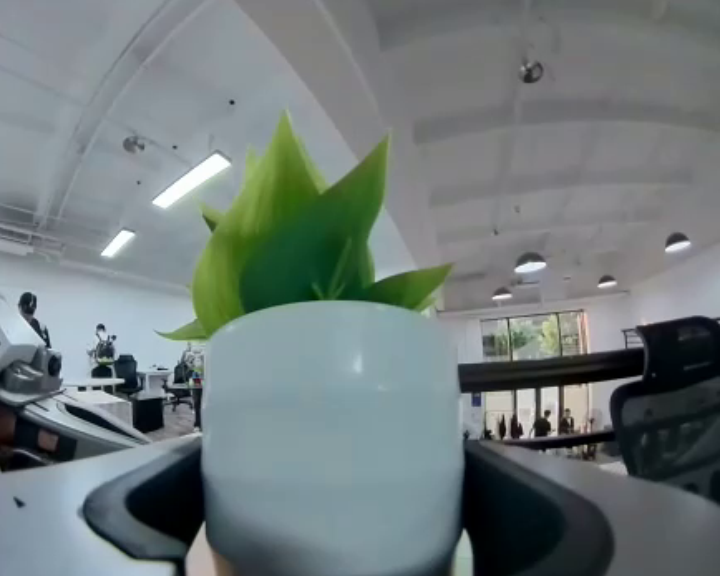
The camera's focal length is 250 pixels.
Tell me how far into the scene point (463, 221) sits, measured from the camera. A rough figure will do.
4.6 m
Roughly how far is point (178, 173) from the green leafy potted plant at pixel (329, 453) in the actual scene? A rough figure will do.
4.2 m
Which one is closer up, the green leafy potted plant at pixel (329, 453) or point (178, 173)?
the green leafy potted plant at pixel (329, 453)
